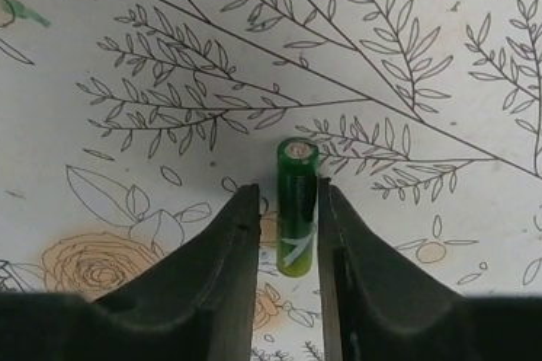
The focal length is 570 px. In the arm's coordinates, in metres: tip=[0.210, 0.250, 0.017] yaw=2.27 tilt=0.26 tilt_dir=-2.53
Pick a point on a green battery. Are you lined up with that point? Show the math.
Green battery: at (298, 155)
Going straight down, the gripper lands at: (288, 197)
Error right in the image ≈ 0.002 m
Error up in the image ≈ 0.014 m
Image right, in the arm's axes = (cos(yaw), sin(yaw)) = (cos(2.27), sin(2.27)) = (-0.644, 0.765)
Image up, in the arm's axes = (-sin(yaw), cos(yaw)) = (-0.765, -0.644)
Move = error right * image right + error up * image up = 0.002 * (-0.644, 0.765) + 0.014 * (-0.765, -0.644) = (-0.012, -0.007) m
New position = tip + move = (0.210, 0.250) + (-0.012, -0.007) = (0.198, 0.243) m
Length of the move = sqrt((-0.012)^2 + (-0.007)^2) = 0.014 m
Lined up (within 0.02 m)? 0.014 < 0.02, so yes
